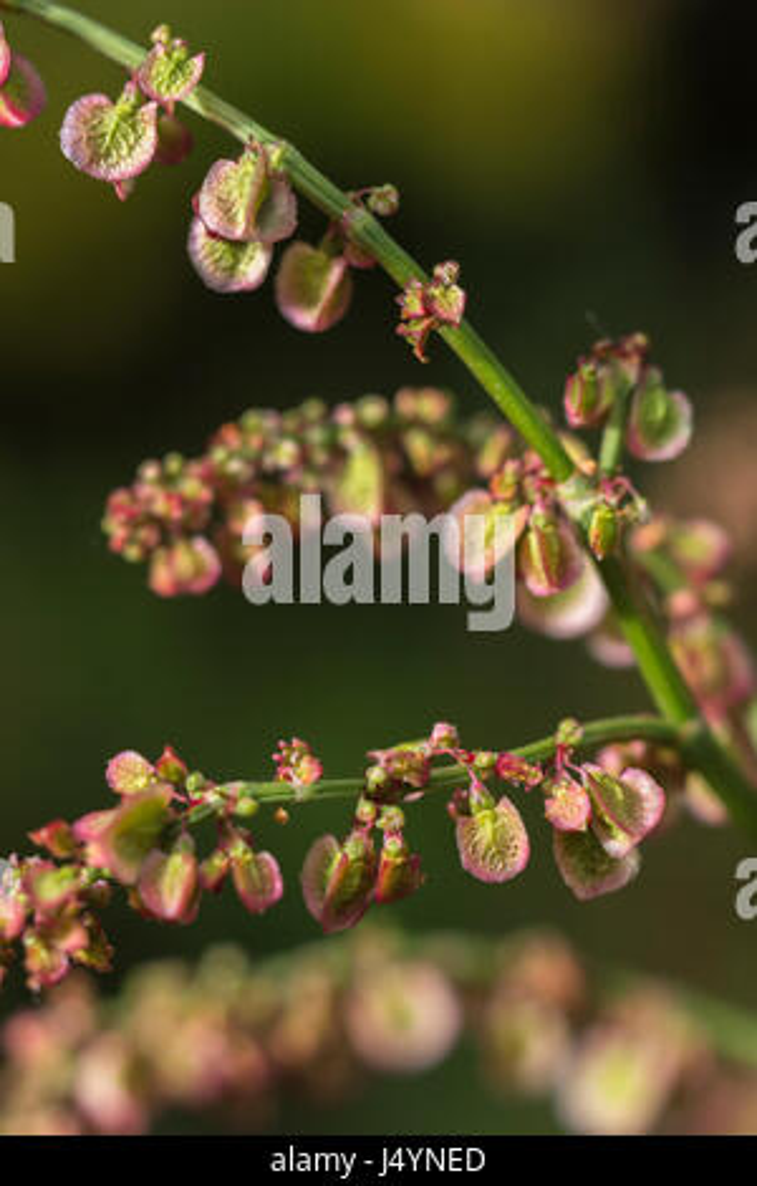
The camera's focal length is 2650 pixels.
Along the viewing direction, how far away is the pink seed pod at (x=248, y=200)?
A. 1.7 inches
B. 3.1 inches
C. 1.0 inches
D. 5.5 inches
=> D.
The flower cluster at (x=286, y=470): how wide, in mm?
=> 7 millimeters
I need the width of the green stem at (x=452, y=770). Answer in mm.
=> 1 millimeter
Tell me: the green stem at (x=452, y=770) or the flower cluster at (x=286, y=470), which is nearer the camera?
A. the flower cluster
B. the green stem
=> B.
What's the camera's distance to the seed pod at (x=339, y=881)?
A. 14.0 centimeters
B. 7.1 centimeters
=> A.
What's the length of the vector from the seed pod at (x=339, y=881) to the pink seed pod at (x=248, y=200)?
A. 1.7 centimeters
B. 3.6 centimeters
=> B.
